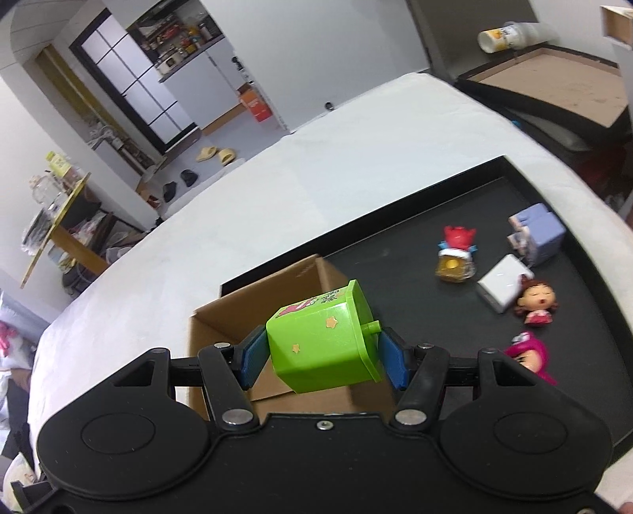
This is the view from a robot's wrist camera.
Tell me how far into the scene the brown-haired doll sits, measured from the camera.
199 millimetres
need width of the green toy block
48 millimetres
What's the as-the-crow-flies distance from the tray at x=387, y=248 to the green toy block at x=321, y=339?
224 millimetres
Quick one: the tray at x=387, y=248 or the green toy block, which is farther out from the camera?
The tray
